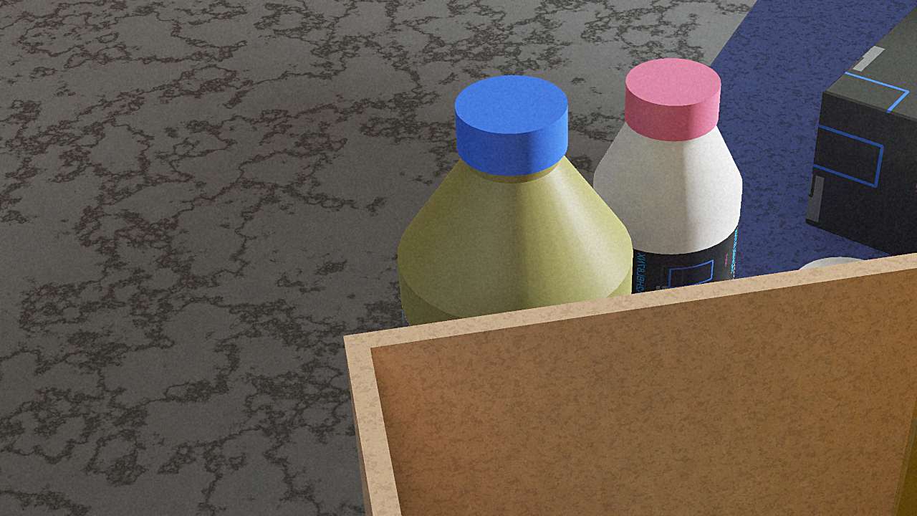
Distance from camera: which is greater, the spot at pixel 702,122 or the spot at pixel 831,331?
the spot at pixel 702,122

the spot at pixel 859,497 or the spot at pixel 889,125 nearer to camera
the spot at pixel 859,497

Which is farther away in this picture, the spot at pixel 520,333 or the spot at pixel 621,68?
the spot at pixel 621,68

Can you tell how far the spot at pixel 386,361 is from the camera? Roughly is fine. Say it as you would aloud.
thirty-five centimetres

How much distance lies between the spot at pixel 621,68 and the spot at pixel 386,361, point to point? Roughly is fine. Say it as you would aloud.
one hundred seventy-three centimetres

